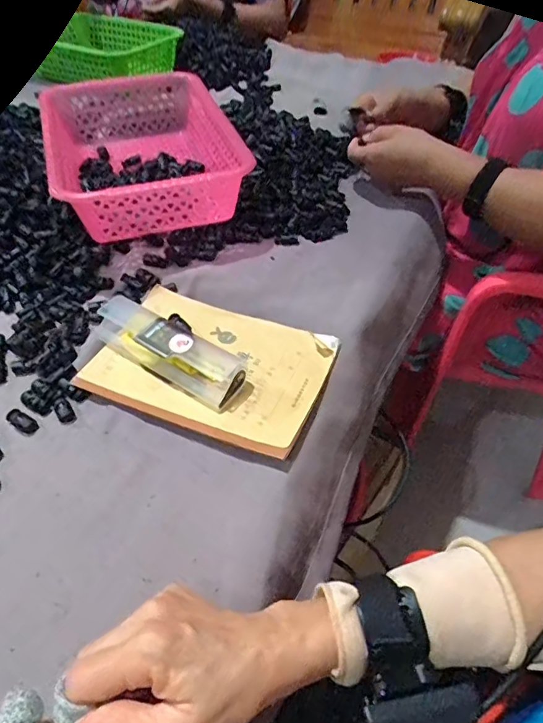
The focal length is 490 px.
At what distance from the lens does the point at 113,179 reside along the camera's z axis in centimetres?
61.5

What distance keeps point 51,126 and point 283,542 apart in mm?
548

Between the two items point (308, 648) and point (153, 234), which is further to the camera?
point (153, 234)

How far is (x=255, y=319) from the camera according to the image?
49.0 cm

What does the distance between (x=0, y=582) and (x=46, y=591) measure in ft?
0.11

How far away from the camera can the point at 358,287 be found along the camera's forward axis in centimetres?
52.7

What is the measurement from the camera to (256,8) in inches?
41.07

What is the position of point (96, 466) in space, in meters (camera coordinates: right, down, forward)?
(-0.141, 0.084, 0.391)

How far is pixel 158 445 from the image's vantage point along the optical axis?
0.41m

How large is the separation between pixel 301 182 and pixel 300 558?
0.44 metres

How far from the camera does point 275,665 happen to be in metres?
0.26

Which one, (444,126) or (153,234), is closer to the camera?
(153,234)

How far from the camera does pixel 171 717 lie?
237 millimetres

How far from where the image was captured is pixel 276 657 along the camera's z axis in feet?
0.85

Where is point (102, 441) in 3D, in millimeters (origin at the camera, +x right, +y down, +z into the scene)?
(-142, 67, 407)

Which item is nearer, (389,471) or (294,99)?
(389,471)

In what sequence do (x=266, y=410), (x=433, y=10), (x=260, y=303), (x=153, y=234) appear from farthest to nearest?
(x=433, y=10)
(x=153, y=234)
(x=260, y=303)
(x=266, y=410)

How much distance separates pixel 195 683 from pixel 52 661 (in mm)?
110

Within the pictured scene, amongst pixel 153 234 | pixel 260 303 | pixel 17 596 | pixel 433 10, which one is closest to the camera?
pixel 17 596

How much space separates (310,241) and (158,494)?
34.6 cm

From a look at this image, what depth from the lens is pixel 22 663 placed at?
296 millimetres

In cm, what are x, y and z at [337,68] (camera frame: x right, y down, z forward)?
(13.5, -59.6, 99.0)

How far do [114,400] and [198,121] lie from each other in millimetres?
425
